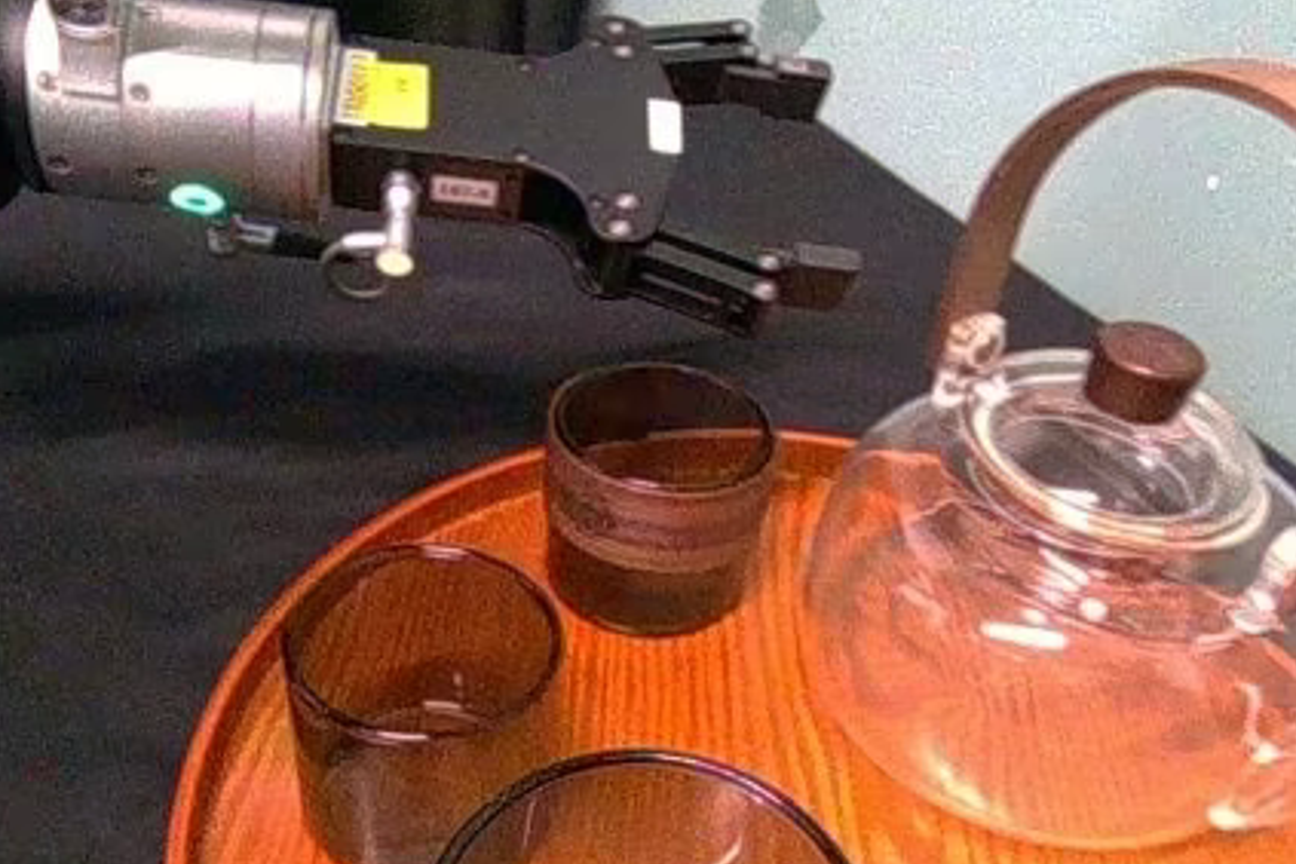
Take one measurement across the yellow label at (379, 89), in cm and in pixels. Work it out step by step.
Physical size ≈ 2.3 cm
Edge pixels: (346, 86), (431, 94)
Size in the image = √((431 - 346)² + (94 - 86)²) = 85 px
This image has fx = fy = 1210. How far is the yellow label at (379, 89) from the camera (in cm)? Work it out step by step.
Distance from the camera = focal length × physical size / size in the image = 1210 × 2.3 / 85 = 32.7 cm
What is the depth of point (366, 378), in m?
0.484
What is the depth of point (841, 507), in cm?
33.6
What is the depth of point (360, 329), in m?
0.510
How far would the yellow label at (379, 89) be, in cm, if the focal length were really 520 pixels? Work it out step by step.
Distance from the camera = focal length × physical size / size in the image = 520 × 2.3 / 85 = 14.1 cm
